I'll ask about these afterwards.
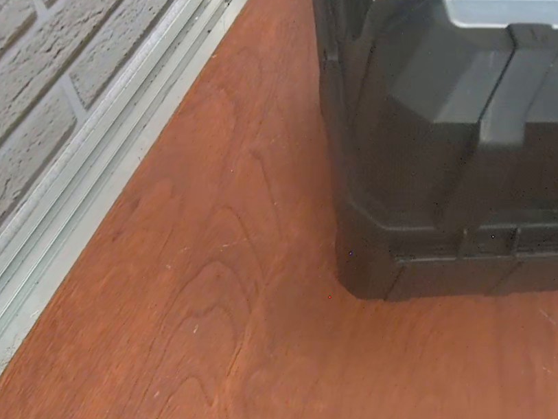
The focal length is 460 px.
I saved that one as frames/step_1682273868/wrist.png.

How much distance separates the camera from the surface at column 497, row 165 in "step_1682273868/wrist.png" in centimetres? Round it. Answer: About 17 cm
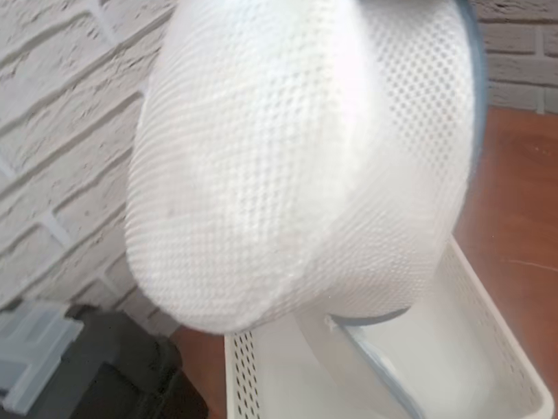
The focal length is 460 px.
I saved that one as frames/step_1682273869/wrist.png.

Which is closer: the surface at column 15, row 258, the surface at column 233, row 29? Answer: The surface at column 233, row 29
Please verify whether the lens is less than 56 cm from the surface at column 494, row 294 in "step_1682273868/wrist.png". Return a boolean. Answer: True
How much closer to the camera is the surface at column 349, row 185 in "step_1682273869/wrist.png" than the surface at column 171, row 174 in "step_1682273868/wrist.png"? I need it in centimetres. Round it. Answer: 21 cm
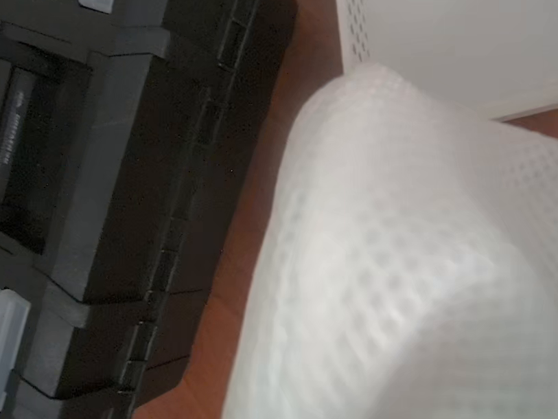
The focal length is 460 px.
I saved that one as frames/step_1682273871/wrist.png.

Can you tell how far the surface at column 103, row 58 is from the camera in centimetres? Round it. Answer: About 35 cm
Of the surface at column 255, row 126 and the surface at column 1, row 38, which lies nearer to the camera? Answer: The surface at column 1, row 38
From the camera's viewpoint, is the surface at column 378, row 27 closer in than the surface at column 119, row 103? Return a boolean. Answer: False
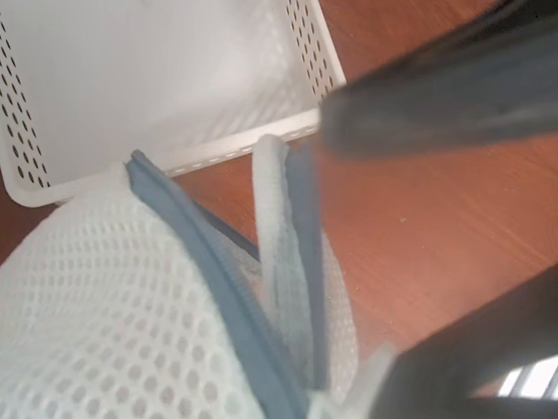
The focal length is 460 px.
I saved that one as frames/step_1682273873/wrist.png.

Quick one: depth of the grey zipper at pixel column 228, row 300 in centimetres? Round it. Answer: About 8 cm
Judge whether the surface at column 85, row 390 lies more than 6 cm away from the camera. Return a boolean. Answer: True
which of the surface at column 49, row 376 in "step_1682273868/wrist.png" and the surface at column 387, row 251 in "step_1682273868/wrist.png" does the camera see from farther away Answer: The surface at column 49, row 376 in "step_1682273868/wrist.png"
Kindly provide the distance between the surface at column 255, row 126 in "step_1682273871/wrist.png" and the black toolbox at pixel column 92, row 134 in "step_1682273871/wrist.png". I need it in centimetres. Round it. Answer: About 16 cm
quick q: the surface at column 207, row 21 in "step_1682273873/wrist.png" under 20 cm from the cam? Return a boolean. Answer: False
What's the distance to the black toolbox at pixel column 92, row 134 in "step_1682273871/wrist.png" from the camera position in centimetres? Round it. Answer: About 35 cm
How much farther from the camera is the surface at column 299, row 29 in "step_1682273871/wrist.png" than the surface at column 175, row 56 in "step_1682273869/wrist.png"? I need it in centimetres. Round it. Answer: 28 cm
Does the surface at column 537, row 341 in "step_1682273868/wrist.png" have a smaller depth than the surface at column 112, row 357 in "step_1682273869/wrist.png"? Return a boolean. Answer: True
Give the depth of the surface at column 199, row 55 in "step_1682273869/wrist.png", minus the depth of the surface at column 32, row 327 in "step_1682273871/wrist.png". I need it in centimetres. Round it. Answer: -18 cm
